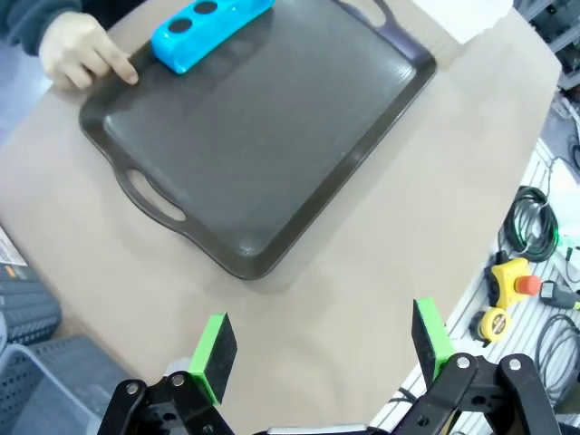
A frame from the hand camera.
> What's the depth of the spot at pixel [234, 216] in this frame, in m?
About 0.350 meters.
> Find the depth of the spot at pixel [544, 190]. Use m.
About 0.598 meters.
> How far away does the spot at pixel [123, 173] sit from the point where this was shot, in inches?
About 12.3 inches.
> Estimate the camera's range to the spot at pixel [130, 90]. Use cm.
About 34.3 centimeters.
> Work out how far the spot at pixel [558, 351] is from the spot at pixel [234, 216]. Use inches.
About 32.0 inches.
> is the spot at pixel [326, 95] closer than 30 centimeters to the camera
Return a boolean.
False
